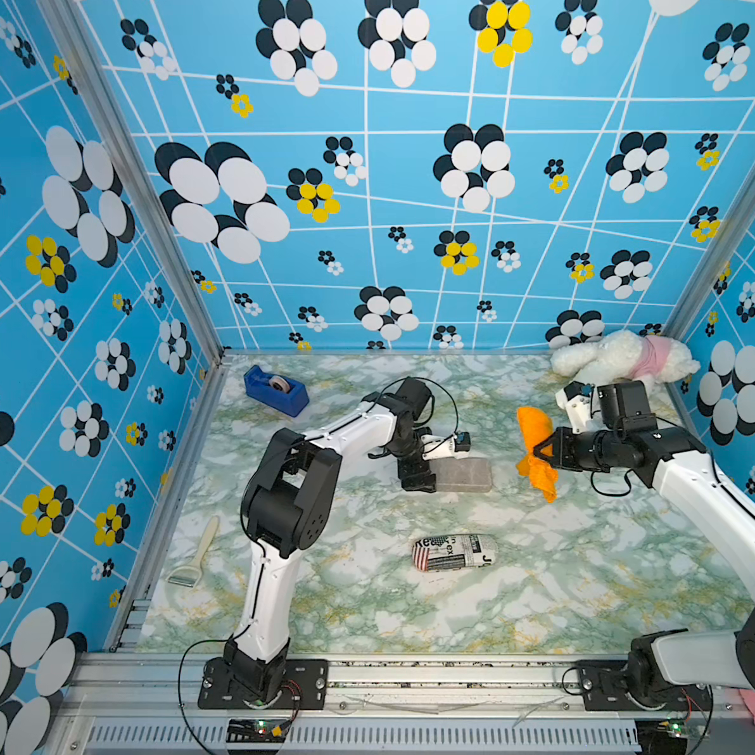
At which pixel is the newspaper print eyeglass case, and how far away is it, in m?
(439, 551), 0.861 m
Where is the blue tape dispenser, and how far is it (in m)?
(289, 398), 1.063 m
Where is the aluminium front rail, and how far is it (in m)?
(133, 705), 0.735 m
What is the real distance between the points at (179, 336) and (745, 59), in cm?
122.4
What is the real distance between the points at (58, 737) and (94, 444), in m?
0.452
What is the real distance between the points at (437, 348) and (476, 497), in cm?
45.9
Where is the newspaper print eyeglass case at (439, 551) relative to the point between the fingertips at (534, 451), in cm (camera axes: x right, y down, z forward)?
-17.2, 18.8, 1.8
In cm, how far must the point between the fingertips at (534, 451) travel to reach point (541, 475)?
4.5
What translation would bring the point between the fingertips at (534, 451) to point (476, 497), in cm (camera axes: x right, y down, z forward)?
-8.7, 11.1, 12.5
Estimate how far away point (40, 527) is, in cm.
69.9
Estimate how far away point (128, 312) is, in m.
0.905
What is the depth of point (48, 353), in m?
0.715
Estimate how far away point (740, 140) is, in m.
0.852
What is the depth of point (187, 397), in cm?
114.9
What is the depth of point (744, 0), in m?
0.713
